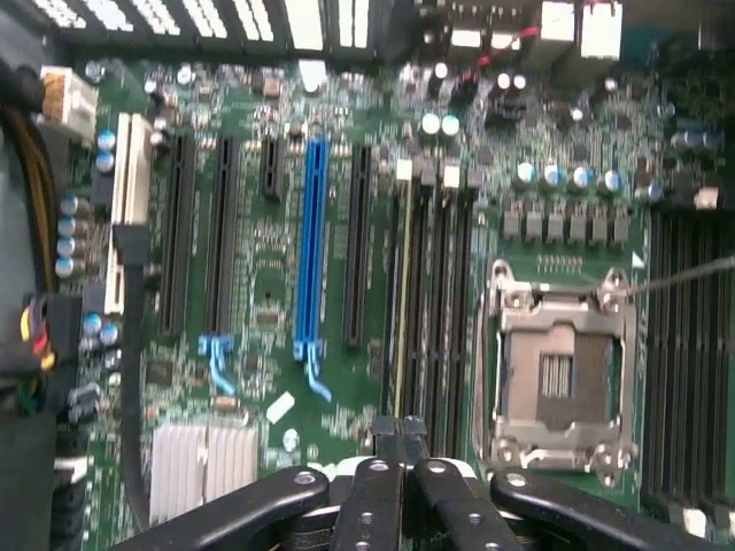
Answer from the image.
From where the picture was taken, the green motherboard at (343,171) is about 8 inches away.
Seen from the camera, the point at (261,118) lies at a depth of 8 inches.
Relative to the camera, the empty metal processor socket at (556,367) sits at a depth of 8 inches.
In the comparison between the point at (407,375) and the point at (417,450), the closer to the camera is the point at (417,450).
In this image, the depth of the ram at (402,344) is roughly 8 inches.
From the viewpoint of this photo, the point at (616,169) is 8 inches away.
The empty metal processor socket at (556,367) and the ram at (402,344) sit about 3 inches from each other.
